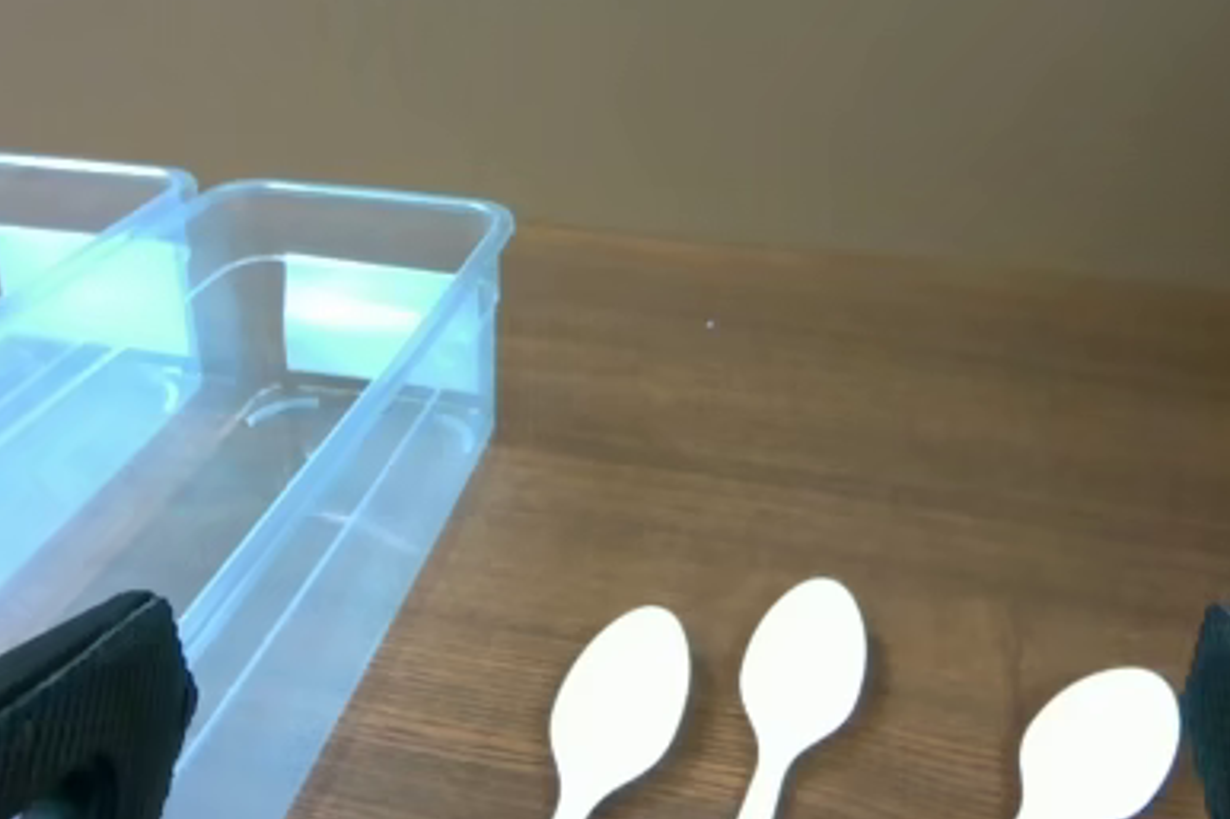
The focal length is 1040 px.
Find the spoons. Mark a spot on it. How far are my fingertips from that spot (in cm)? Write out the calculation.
Where the fingertips would meet: at (683, 650), depth ≈ 9.5 cm
Spoons: at (798, 661), depth ≈ 33.3 cm
Ahead = object depth - fingertip depth = 33.3 - 9.5 = 23.8 cm
Right of the fingertips ≈ 3.7 cm
Down from the fingertips ≈ 9.1 cm
Distance = √(ahead² + right² + down²) = √(23.8² + 3.7² + 9.1²) = 25.7 cm
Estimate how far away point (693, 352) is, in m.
0.521
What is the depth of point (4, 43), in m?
0.651
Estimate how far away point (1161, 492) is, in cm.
43.1
